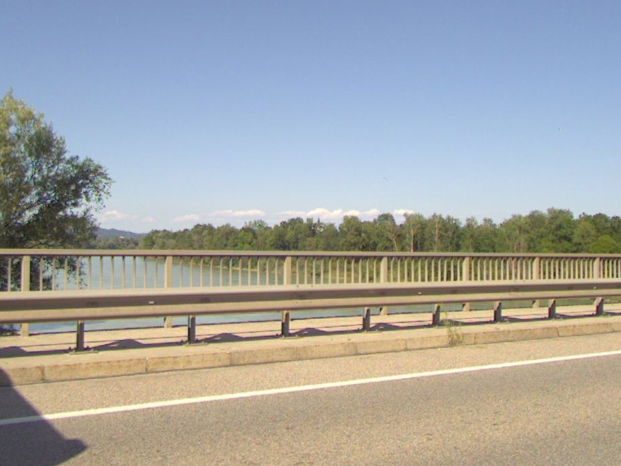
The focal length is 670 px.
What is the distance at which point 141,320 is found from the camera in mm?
8561

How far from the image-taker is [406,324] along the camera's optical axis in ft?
30.9

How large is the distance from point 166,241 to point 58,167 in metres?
5.08

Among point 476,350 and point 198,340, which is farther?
point 476,350

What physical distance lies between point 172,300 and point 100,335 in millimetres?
984

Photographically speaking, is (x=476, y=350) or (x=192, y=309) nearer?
(x=192, y=309)

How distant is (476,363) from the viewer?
7.81m

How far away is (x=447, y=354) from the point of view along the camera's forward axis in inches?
325

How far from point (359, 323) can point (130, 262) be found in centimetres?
316

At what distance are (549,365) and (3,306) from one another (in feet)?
19.5

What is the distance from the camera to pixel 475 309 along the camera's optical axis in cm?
1148

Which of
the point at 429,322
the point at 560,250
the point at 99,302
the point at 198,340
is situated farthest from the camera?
the point at 560,250

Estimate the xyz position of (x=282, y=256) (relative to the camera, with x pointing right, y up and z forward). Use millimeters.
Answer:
(-442, -343, 9970)

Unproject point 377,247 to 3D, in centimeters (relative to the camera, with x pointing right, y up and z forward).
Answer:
(104, -22, 1099)

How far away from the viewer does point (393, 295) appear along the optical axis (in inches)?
361

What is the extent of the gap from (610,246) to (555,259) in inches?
74.9

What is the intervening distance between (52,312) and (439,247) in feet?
23.4

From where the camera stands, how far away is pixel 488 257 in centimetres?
1273

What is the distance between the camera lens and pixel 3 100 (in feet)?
44.8

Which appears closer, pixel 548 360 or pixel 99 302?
pixel 99 302

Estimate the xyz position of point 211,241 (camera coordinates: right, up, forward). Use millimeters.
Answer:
(-1362, -118, 9105)

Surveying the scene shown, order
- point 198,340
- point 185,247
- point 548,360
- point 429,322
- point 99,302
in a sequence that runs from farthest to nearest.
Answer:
1. point 429,322
2. point 185,247
3. point 548,360
4. point 198,340
5. point 99,302

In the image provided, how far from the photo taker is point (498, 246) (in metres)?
12.7
